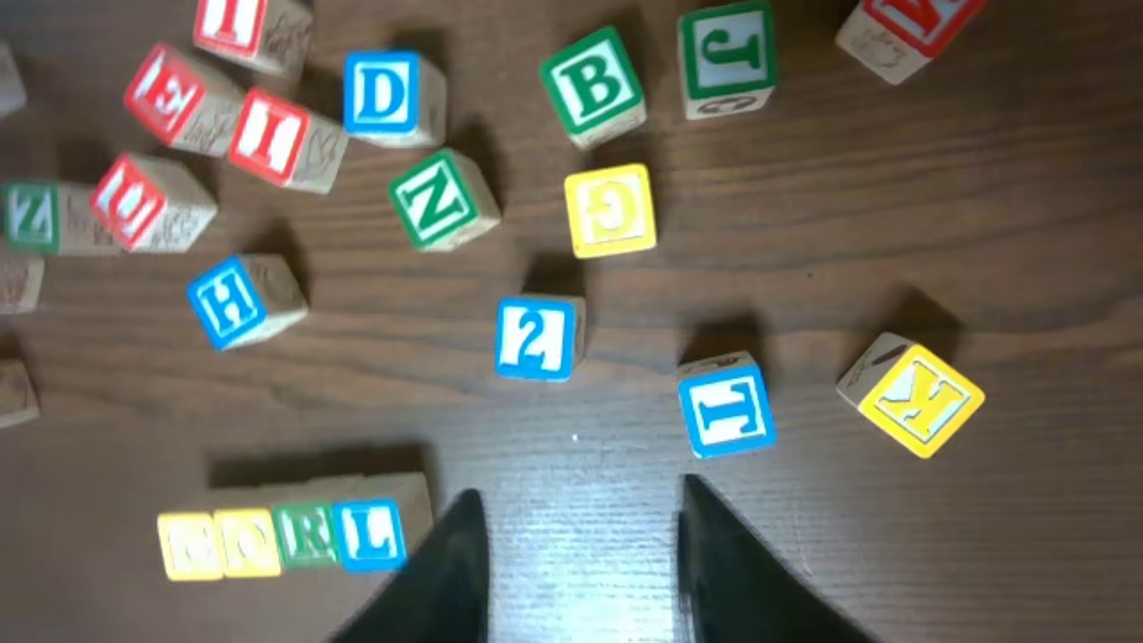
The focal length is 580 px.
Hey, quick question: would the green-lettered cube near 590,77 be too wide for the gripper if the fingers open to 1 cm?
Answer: Yes.
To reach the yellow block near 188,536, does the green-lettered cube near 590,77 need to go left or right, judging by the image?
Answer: left
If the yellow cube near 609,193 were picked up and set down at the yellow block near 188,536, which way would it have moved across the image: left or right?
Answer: left
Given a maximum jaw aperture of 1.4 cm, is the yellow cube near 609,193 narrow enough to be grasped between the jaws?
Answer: No.
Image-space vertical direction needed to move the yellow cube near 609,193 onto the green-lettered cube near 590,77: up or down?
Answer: up
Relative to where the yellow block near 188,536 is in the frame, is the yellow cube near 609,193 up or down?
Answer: up
